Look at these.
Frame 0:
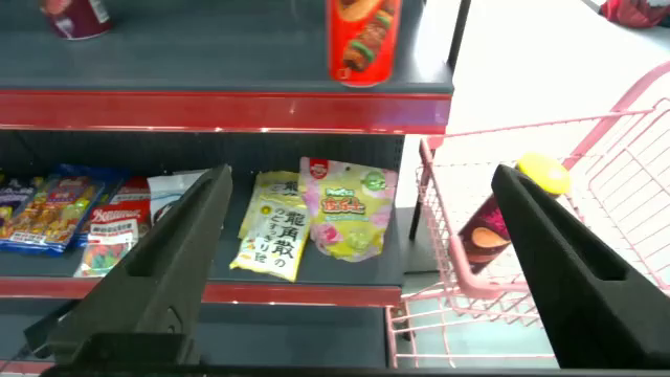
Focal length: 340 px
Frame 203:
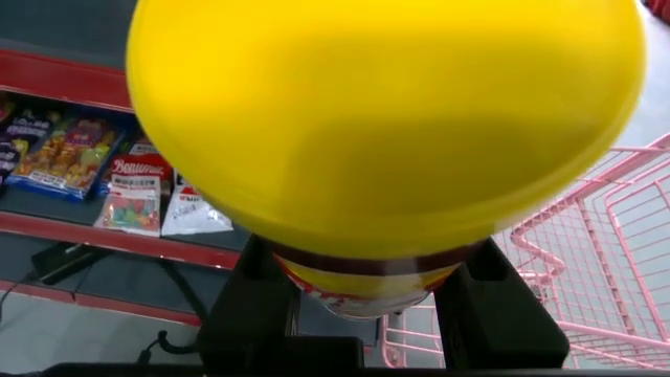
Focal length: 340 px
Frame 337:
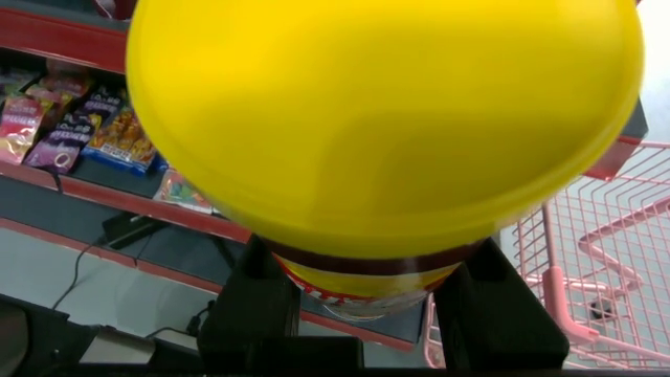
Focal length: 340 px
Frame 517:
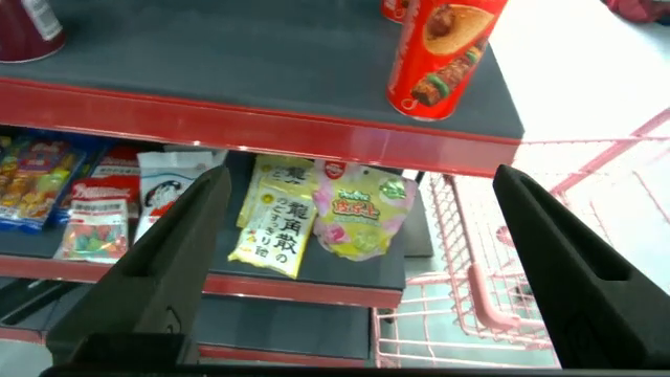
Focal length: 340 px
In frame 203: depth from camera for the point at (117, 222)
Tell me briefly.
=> The camera is 67.3 centimetres from the point at (117, 222).
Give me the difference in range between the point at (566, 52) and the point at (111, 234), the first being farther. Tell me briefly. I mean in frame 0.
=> The point at (566, 52) is farther by 164.3 centimetres.
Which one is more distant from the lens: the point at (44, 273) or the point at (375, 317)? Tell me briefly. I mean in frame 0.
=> The point at (375, 317) is further.
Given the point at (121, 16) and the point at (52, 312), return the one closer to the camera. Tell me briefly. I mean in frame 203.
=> The point at (121, 16) is nearer.
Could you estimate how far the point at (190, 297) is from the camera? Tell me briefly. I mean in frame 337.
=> It's roughly 109.4 centimetres from the lens.
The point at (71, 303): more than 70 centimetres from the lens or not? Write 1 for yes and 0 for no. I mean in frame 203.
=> 1
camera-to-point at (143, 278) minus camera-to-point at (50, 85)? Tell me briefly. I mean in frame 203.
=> Looks like 67.4 centimetres.
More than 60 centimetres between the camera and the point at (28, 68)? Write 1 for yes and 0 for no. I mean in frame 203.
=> 0
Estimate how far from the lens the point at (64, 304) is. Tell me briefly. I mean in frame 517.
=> Depth: 94.2 centimetres.
